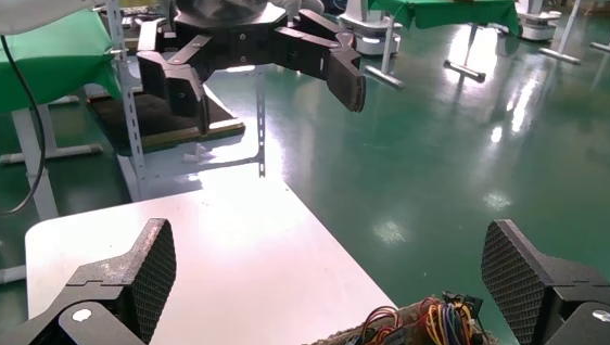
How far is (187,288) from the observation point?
837 millimetres

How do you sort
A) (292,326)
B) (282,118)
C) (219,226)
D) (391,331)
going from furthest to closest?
(282,118) → (219,226) → (292,326) → (391,331)

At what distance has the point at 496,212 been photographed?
2374 mm

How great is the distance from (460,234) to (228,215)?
1.471 m

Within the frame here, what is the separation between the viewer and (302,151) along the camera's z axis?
282.9 centimetres

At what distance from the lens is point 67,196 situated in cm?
224.7

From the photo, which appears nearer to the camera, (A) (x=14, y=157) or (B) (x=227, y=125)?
(B) (x=227, y=125)

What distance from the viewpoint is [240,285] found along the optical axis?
2.775 feet

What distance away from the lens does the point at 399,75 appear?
410.1 cm

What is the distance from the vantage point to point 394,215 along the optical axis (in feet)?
7.598

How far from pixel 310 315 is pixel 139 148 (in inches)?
41.98

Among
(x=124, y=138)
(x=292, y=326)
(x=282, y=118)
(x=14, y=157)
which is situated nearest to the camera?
(x=292, y=326)

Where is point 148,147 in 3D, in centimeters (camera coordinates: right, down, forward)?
(-59.8, -9.5, 180.2)

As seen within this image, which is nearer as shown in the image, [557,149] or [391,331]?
[391,331]

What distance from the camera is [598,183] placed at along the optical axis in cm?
265.7

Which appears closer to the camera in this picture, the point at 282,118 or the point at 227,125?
the point at 227,125

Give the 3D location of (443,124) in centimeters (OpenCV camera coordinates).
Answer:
(93.4, -32.2, 324.7)

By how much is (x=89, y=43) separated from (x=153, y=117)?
0.574 metres

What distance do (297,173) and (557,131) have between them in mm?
1861

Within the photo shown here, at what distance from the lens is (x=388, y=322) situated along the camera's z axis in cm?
40.4

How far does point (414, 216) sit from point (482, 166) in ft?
2.363

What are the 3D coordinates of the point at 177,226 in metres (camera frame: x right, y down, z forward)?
(-0.270, 0.115, 0.993)

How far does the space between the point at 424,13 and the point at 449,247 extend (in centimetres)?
205.5
